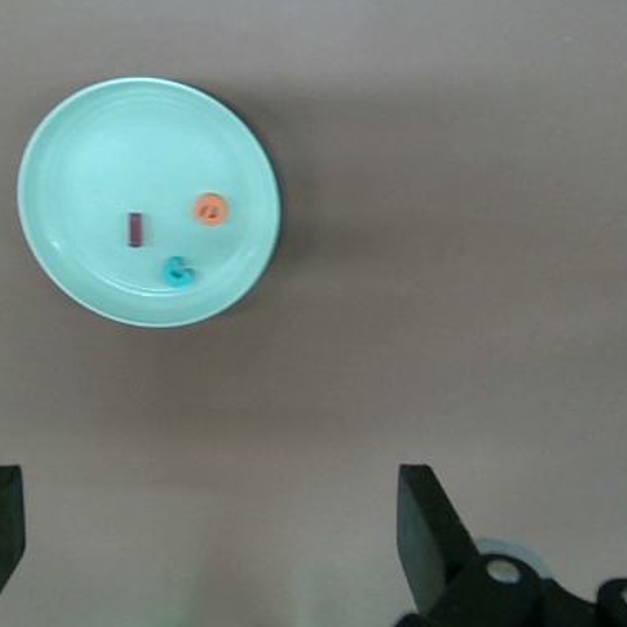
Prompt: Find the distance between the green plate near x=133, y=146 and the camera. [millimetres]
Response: ~489 mm.

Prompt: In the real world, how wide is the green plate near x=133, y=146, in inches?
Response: ~7.8 in.

